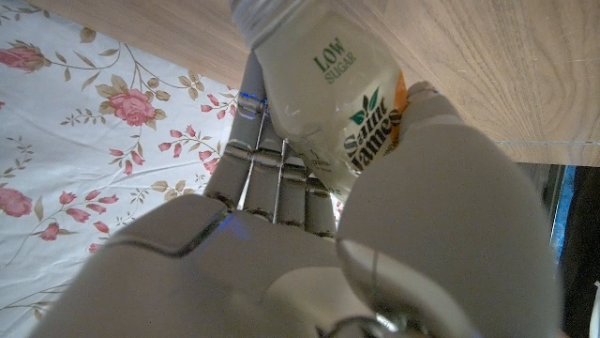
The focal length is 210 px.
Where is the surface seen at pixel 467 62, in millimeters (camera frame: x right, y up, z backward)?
(171, 103, -208)

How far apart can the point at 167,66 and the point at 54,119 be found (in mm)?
174

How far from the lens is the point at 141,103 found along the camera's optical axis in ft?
1.160

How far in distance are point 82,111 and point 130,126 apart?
60mm

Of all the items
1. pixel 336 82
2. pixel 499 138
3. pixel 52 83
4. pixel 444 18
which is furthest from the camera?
pixel 499 138

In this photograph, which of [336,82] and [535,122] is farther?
[535,122]

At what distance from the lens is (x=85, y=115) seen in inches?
12.66

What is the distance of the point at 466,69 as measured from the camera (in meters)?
0.218

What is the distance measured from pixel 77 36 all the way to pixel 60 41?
0.84 inches

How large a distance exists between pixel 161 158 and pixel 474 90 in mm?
482

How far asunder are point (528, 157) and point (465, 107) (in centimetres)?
34.5

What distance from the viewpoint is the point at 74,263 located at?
340 mm

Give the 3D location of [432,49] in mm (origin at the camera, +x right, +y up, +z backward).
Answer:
(131, 110, -199)

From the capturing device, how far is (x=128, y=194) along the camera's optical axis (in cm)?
36.4

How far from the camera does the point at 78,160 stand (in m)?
0.324

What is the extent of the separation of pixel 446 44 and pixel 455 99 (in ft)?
0.405

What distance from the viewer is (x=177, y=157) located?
38.6cm

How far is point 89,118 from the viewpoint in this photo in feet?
1.064

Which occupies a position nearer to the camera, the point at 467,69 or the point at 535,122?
the point at 467,69

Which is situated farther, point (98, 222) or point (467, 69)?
point (98, 222)

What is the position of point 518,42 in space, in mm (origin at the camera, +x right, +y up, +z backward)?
(185, 101, -172)

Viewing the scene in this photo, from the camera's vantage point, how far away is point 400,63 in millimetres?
229

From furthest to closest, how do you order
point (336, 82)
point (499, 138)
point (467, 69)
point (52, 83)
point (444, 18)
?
point (499, 138)
point (52, 83)
point (467, 69)
point (444, 18)
point (336, 82)
